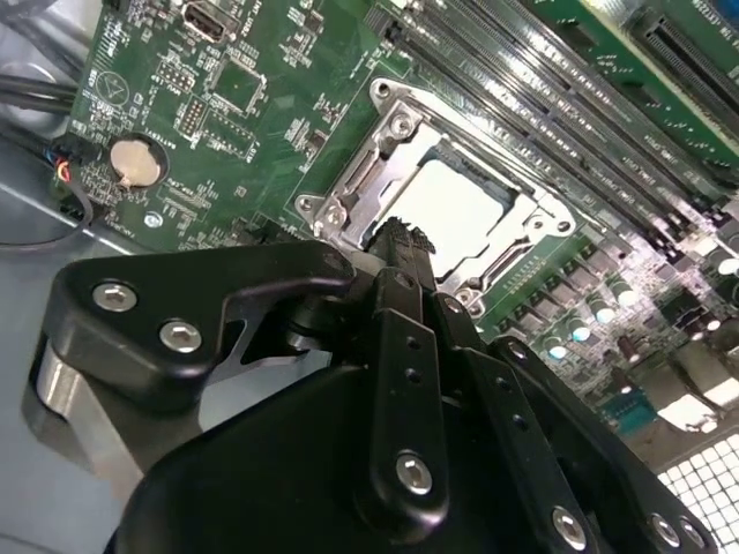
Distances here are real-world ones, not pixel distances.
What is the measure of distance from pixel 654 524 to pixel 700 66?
0.477 feet

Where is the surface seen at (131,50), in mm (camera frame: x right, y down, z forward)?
(-86, -82, 165)

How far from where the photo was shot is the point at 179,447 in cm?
6.1

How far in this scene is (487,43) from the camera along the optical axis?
0.508 feet

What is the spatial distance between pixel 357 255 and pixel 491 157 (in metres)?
0.079

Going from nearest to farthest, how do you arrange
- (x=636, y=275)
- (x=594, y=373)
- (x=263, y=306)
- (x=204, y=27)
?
1. (x=263, y=306)
2. (x=204, y=27)
3. (x=636, y=275)
4. (x=594, y=373)

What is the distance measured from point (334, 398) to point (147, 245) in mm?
167

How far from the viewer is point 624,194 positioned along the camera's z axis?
0.596 ft

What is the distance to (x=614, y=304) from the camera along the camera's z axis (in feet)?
0.689

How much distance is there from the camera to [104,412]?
2.57 inches

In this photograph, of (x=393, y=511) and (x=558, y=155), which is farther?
(x=558, y=155)

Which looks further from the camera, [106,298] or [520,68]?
[520,68]

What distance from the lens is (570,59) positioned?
0.155m

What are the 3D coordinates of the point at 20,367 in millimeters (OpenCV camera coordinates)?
(-111, 30, 145)

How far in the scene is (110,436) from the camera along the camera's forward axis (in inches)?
2.55

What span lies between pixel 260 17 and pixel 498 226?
118 millimetres

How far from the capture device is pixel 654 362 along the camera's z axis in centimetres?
22.7

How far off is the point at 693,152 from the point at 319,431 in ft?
0.568

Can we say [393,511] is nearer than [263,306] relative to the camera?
Yes

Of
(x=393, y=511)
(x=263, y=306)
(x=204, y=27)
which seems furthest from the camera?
(x=204, y=27)

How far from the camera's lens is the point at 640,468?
90 mm

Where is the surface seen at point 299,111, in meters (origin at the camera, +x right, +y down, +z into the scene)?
(-0.026, -0.062, 0.173)
